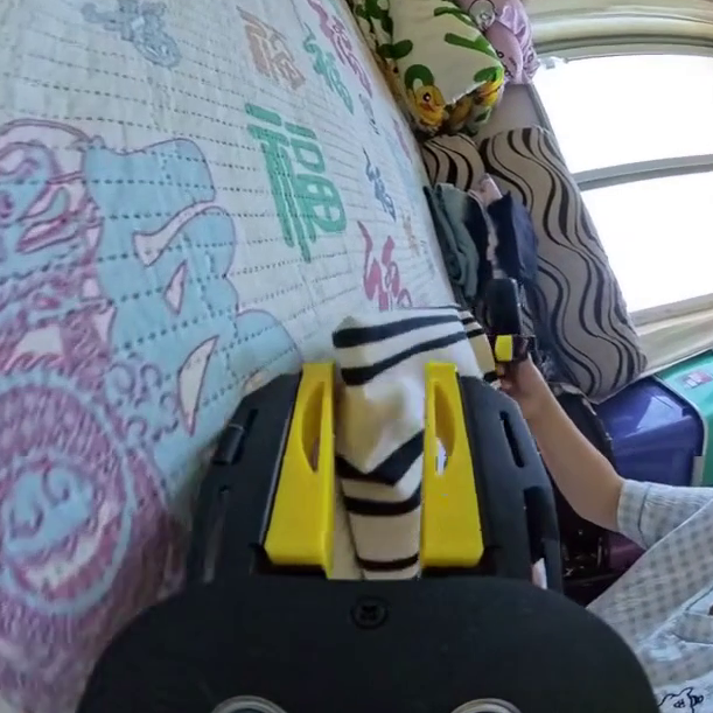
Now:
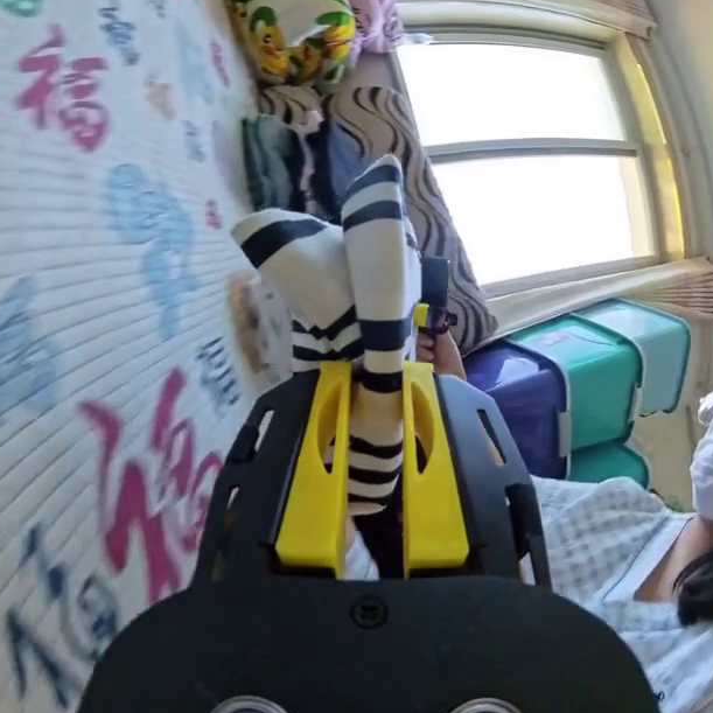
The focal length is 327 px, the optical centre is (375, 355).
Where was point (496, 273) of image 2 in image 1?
[644, 299]
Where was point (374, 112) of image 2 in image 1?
[529, 157]
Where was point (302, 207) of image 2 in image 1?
[489, 274]
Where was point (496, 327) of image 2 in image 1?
[646, 364]
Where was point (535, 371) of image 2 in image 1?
[678, 416]
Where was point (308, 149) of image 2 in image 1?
[490, 219]
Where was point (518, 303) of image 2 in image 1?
[667, 337]
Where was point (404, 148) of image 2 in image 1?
[562, 193]
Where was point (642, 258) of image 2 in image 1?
out of view
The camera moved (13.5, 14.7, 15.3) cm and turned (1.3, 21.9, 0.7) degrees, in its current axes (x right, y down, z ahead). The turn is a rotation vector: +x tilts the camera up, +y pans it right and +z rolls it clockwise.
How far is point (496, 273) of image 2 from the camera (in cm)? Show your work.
Same point in image 1: (644, 299)
Lens distortion: too large to triangulate
Estimated depth: about 147.8 cm
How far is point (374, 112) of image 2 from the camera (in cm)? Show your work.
Same point in image 1: (529, 157)
Lens distortion: too large to triangulate
Estimated depth: about 88.7 cm
